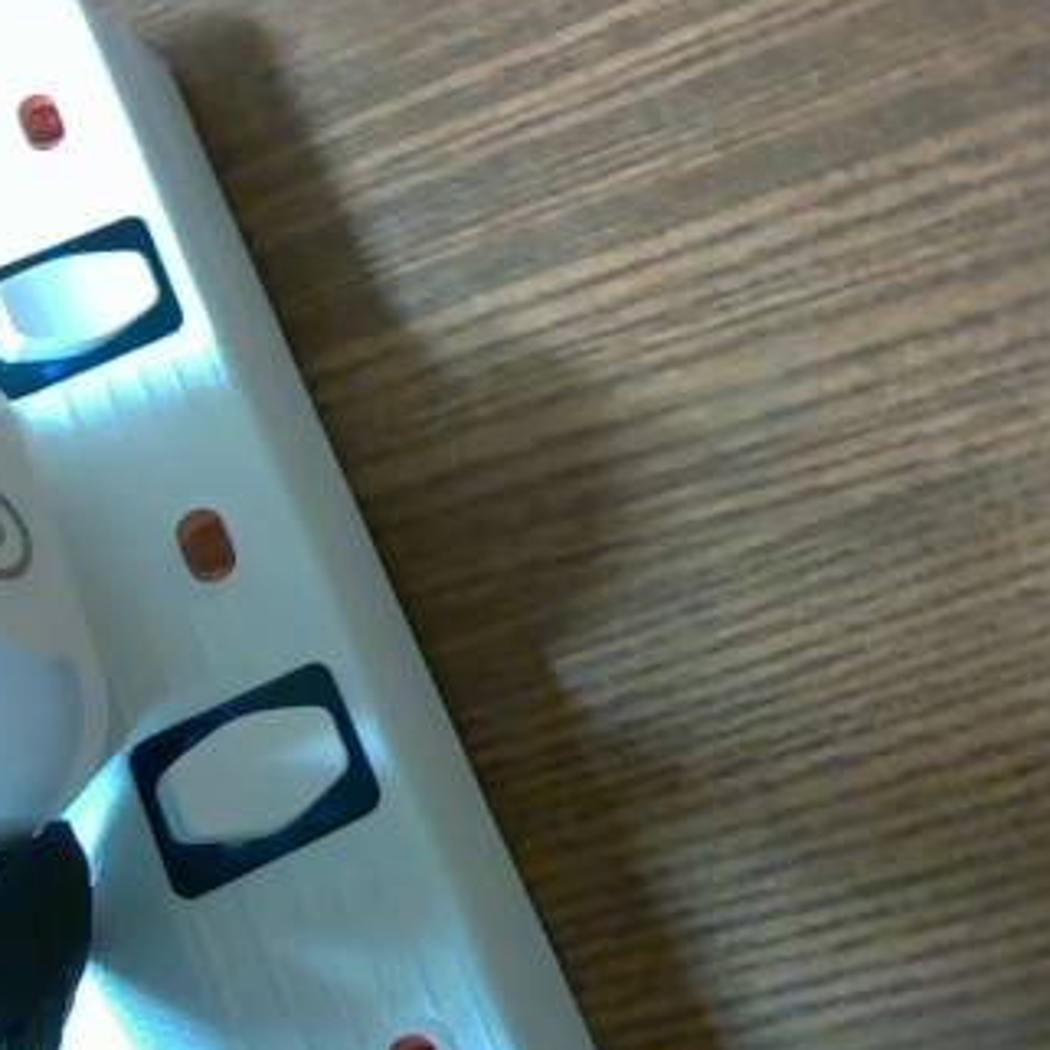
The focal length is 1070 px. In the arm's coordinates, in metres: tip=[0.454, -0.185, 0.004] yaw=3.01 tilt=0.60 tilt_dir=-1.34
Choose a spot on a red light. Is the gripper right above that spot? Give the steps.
Red light: at (37, 112)
Where the gripper would land: (635, 855)
Error right in the picture ~ -0.064 m
Error up in the picture ~ 0.080 m
Picture right, in the arm's axes = (cos(yaw), sin(yaw)) = (cos(3.01), sin(3.01)) = (-0.991, 0.131)
Picture up, in the arm's axes = (-sin(yaw), cos(yaw)) = (-0.131, -0.991)
Move = error right * picture right + error up * picture up = -0.064 * (-0.991, 0.131) + 0.080 * (-0.131, -0.991) = (0.053, -0.088) m
Goal = tip + move = (0.454, -0.185) + (0.053, -0.088) = (0.507, -0.273) m
Distance to move = sqrt(0.053**2 + (-0.088)**2) = 0.103 m
Lined up (within 0.02 m)? 0.103 >= 0.02, so no
